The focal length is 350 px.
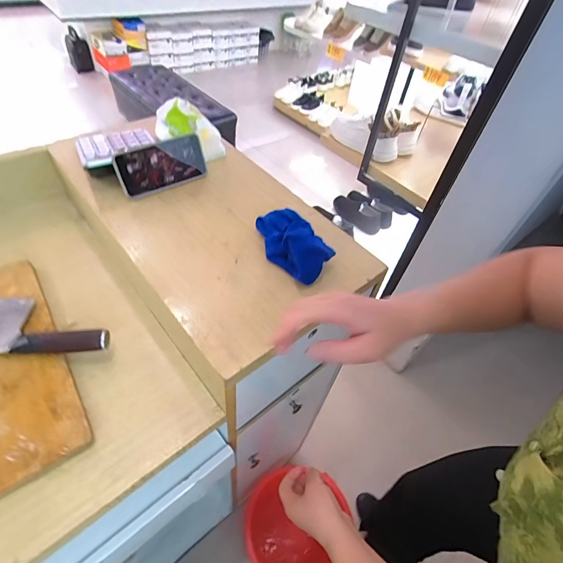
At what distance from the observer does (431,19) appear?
41.32 inches

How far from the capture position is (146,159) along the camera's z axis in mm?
559

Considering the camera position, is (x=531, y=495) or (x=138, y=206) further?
(x=138, y=206)

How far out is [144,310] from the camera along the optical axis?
1.790ft

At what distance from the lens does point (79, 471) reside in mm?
399

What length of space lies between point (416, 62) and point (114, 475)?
2.368m

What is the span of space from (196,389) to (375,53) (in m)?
2.462

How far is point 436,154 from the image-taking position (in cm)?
128.0

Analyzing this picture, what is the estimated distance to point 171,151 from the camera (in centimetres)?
57.6

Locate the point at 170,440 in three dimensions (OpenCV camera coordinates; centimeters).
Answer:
(-13.9, 19.8, 43.3)

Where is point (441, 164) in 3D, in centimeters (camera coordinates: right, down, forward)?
(59.3, -43.2, 128.4)

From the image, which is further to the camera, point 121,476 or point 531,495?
point 121,476

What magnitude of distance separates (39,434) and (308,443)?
1185 millimetres

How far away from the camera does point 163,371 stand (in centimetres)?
48.5

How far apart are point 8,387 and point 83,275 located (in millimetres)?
202

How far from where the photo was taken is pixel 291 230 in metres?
0.497

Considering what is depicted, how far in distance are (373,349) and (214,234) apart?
317mm

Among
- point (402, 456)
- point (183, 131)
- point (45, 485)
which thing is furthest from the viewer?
point (402, 456)

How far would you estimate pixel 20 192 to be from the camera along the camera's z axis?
640 millimetres

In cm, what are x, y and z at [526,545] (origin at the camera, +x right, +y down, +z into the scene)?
(18.6, 20.1, 26.4)

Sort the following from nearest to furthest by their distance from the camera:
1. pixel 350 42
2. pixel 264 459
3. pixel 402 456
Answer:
pixel 264 459, pixel 402 456, pixel 350 42

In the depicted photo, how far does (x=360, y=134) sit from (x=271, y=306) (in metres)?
0.972

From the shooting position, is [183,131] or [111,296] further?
[183,131]
